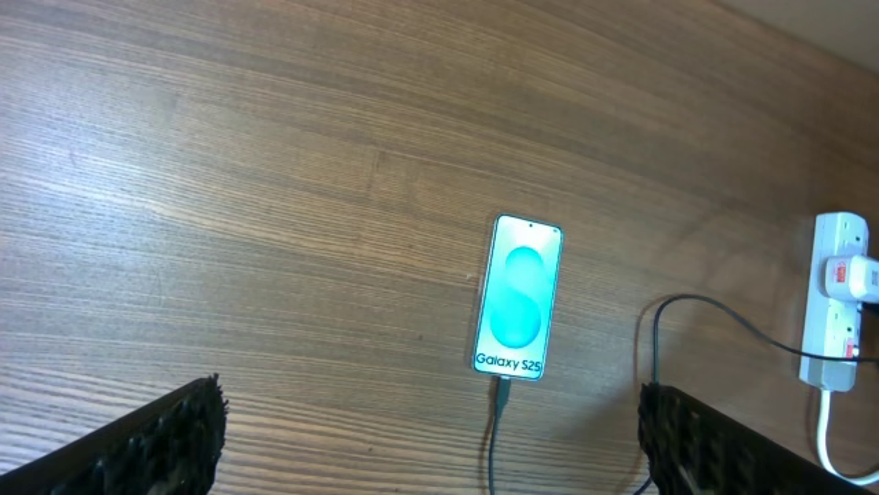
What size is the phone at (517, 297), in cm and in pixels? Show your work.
Physical span ≈ 14.5 cm
Edges: (506, 376), (529, 221)
Span in pixels = √((529 − 506)² + (376 − 221)²) = 157 px
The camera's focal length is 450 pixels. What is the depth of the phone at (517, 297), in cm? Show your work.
Distance = focal length × physical span / span in pixels = 450 × 14.5 / 157 = 41.6 cm
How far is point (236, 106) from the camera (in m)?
0.366
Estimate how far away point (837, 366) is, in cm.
50.4
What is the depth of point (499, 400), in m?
0.408
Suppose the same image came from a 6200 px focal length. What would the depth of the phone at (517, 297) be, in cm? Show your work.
Distance = focal length × physical span / span in pixels = 6200 × 14.5 / 157 = 572.6 cm
